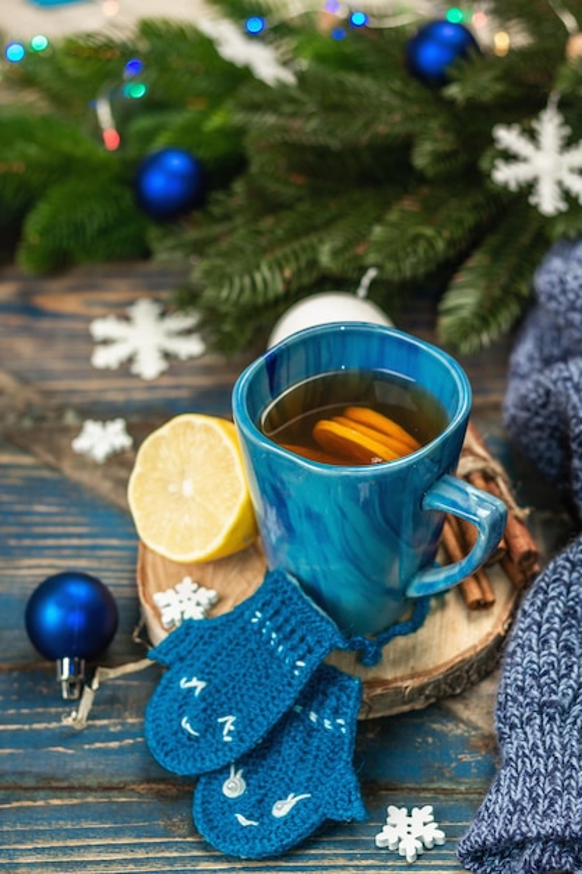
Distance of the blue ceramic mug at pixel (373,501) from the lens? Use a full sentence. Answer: The distance from the camera to the blue ceramic mug at pixel (373,501) is 56.0 centimeters.
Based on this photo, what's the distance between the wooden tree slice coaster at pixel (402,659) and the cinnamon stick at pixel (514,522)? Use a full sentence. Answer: The Euclidean distance from the wooden tree slice coaster at pixel (402,659) to the cinnamon stick at pixel (514,522) measures 7.8 centimeters.
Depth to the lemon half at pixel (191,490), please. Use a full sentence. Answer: From the lens, the lemon half at pixel (191,490) is about 64.1 centimeters away.
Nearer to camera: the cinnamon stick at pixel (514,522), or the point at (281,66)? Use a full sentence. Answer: Comparing how far the cinnamon stick at pixel (514,522) and the point at (281,66) are from the camera, the nearer is the cinnamon stick at pixel (514,522).
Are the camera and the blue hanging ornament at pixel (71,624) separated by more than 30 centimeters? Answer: Yep
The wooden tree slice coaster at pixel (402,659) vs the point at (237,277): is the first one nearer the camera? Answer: Yep
